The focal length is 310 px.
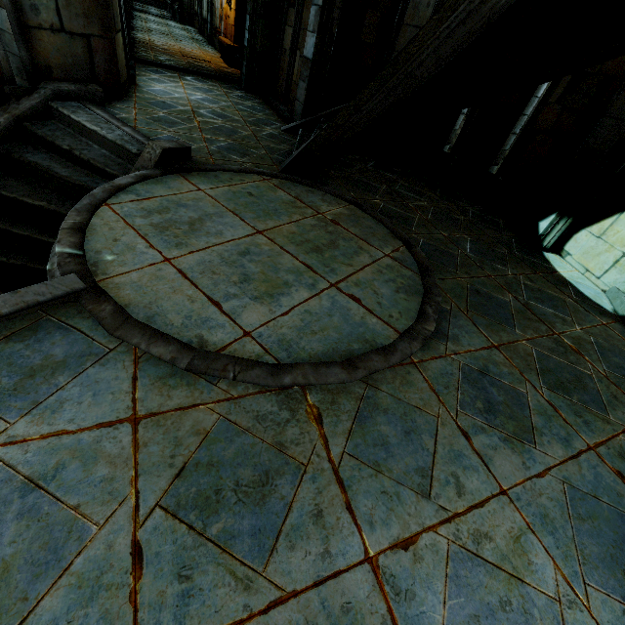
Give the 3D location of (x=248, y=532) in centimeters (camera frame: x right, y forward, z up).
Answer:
(-28, 139, -98)

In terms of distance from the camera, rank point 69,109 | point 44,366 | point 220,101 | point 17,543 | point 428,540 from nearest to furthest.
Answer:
point 17,543 < point 428,540 < point 44,366 < point 69,109 < point 220,101

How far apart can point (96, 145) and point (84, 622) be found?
503cm

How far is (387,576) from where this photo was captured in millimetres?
1392

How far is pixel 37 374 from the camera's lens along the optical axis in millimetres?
1671

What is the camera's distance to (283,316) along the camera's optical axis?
2426 mm

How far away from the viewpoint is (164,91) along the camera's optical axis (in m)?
6.33

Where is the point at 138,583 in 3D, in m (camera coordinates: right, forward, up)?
(-0.67, 1.19, -1.03)

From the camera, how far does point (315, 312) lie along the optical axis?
8.38 ft

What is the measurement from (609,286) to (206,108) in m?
7.31

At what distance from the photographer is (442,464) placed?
6.06 feet

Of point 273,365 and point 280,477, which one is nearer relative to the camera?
point 280,477

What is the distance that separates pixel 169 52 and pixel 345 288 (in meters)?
12.1

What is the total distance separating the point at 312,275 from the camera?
9.54 feet

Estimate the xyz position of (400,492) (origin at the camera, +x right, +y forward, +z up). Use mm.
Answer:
(472, 1670, -963)

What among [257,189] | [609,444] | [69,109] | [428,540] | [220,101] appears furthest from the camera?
[220,101]

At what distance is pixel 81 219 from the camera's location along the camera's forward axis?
8.76 feet

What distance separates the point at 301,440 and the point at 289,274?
5.01ft

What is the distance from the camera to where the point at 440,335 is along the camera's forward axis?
2721 millimetres

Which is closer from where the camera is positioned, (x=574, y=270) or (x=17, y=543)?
(x=17, y=543)

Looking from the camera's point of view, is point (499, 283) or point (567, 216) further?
point (567, 216)

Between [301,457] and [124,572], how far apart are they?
2.78 feet

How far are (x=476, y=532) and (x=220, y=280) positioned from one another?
2323 mm
